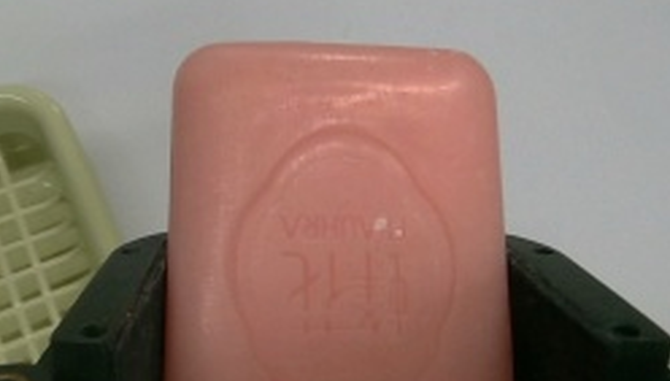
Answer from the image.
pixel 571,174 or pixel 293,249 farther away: Pixel 571,174
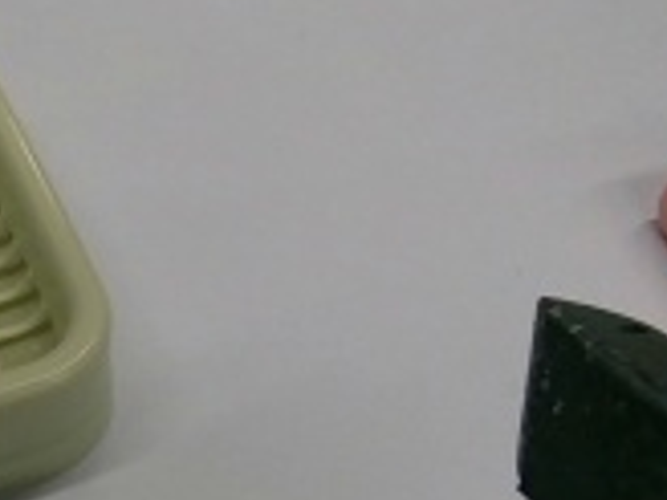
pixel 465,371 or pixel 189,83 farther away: Pixel 189,83
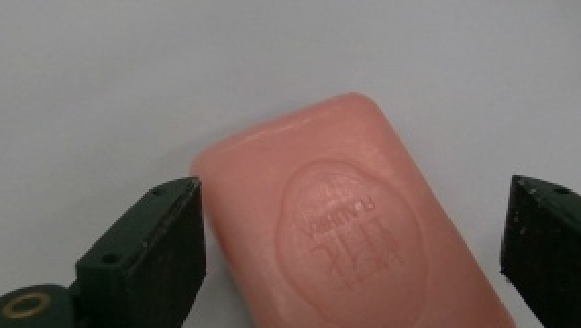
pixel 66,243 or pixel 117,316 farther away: Pixel 66,243
